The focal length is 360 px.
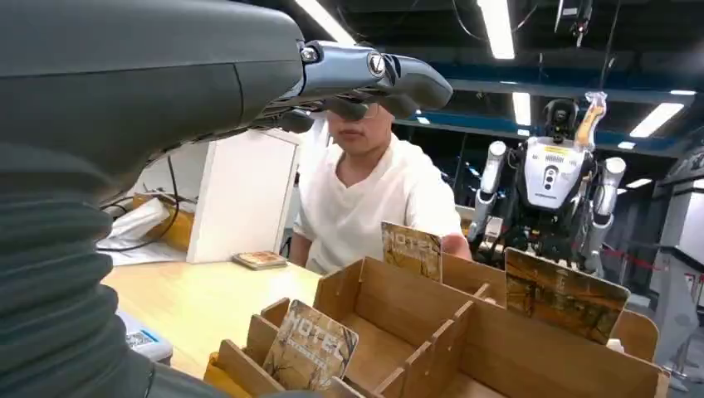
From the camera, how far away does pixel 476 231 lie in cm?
198.5

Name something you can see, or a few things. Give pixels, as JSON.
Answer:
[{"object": "card marked HOTEL", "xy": [310, 347]}]

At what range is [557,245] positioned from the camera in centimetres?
178.5

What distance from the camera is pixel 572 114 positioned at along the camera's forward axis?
1776mm

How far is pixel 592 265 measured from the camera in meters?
1.72

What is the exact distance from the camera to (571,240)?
1778 millimetres

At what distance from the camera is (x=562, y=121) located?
5.853 feet

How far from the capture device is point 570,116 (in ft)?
5.83
